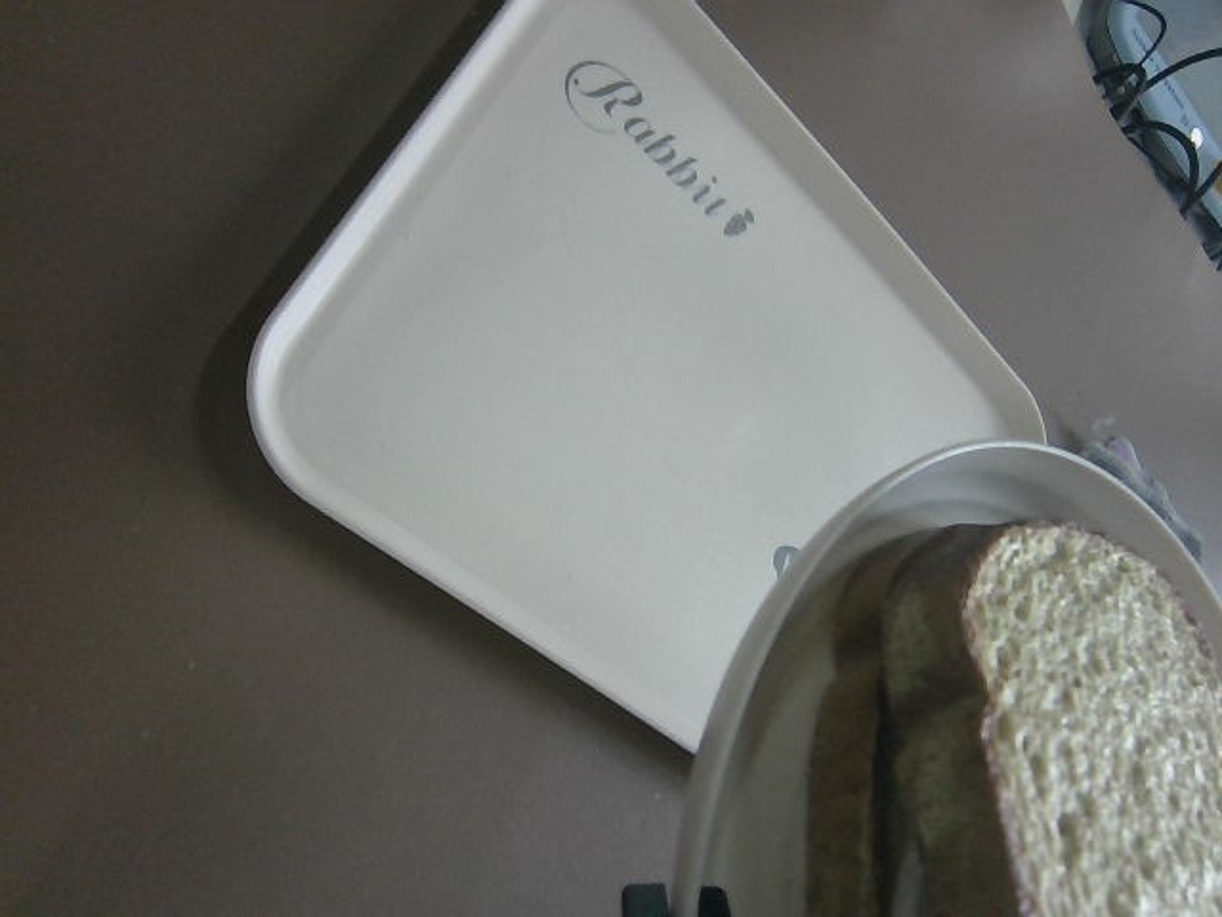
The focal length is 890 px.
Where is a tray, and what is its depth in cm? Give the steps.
Location: (575, 383)
Endpoints: (402, 144), (768, 555)
Size in the image = √((768 - 402)² + (555 - 144)²) = 550 px
True size ≈ 18.8 cm
Distance from the camera = focal length × true size / size in the image = 890 × 18.8 / 550 = 30.4 cm
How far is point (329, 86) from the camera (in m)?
0.258
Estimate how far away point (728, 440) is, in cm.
32.6
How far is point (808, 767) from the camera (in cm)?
18.4
